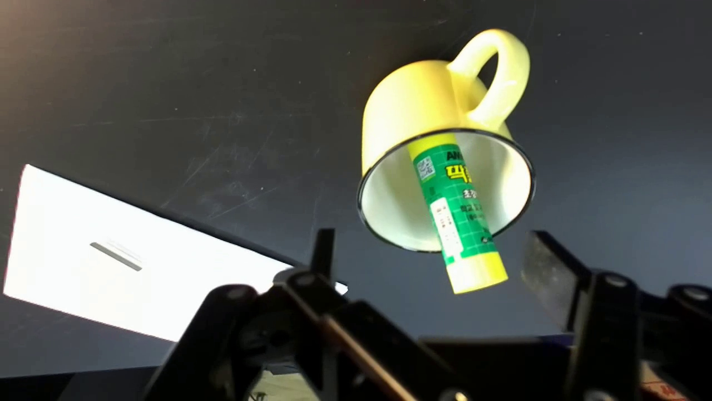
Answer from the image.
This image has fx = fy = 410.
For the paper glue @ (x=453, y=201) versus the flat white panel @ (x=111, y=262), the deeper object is the flat white panel.
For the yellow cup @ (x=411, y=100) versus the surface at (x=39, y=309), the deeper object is the surface at (x=39, y=309).
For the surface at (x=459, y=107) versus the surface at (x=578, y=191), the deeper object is the surface at (x=578, y=191).
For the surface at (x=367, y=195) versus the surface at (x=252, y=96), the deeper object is the surface at (x=252, y=96).
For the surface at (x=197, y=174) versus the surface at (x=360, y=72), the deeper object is the surface at (x=197, y=174).
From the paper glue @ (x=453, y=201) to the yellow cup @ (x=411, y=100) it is 6.3 cm.
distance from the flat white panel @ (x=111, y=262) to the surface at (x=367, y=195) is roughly 31.2 cm
